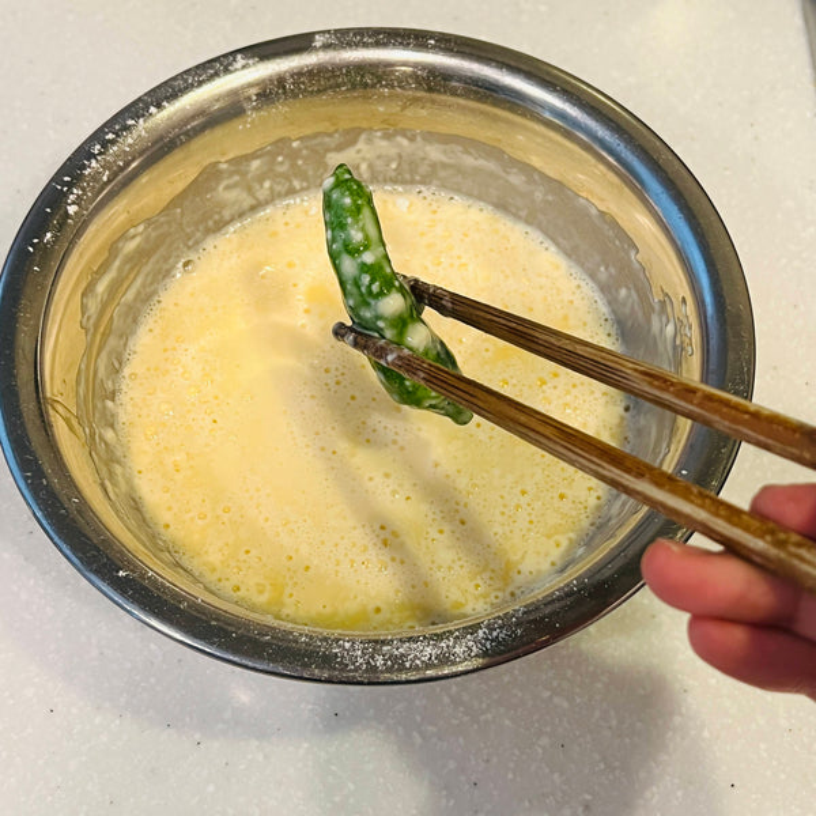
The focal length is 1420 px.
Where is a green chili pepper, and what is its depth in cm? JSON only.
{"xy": [380, 293], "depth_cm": 37.2}
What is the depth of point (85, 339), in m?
0.405
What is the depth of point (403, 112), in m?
0.424
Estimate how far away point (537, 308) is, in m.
0.448
